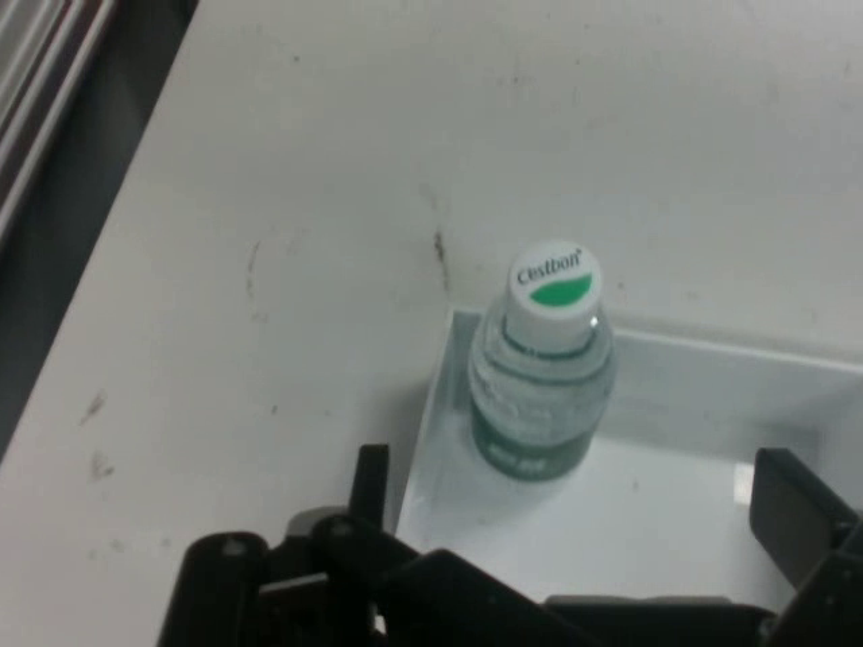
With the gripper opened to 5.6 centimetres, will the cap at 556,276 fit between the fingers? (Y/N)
Y.
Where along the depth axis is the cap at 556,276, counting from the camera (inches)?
12.1
